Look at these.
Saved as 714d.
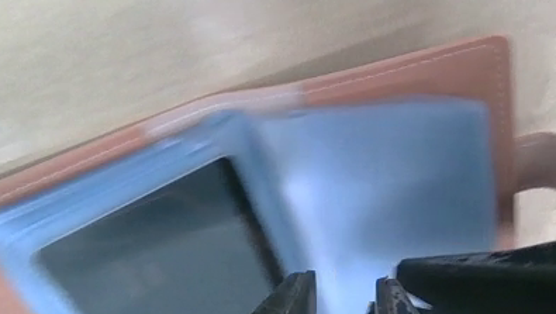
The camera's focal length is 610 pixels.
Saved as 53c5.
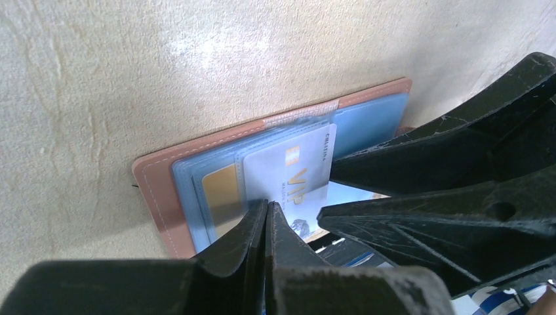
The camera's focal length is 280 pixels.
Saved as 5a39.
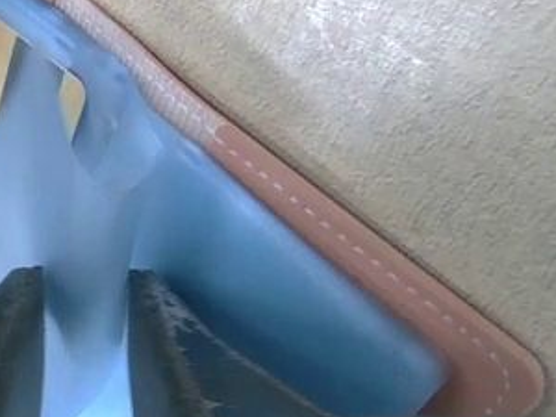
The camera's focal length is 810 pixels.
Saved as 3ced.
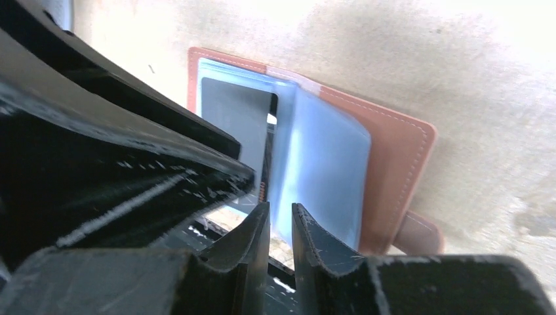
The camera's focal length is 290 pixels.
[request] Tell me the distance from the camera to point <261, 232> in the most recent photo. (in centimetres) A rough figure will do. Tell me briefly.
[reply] 10 centimetres or so.
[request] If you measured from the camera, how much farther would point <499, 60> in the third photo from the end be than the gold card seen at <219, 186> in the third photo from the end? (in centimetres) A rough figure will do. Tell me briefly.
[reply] Around 9 centimetres, I think.
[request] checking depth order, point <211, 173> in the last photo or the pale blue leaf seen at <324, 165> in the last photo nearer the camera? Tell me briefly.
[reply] Looks like point <211, 173> in the last photo.
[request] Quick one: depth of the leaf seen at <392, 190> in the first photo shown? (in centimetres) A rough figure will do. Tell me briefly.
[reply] Roughly 19 centimetres from the viewpoint.
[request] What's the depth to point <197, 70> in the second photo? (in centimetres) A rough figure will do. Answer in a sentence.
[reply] I'd say 10 centimetres.
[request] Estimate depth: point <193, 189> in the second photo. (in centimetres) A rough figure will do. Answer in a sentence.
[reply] That's 13 centimetres.
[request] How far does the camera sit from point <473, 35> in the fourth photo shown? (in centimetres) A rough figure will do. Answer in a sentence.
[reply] I'd say 11 centimetres.
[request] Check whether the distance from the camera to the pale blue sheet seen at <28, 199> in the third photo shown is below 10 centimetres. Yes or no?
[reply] no
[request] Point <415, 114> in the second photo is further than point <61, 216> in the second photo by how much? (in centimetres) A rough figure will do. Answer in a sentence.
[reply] My estimate is 10 centimetres.
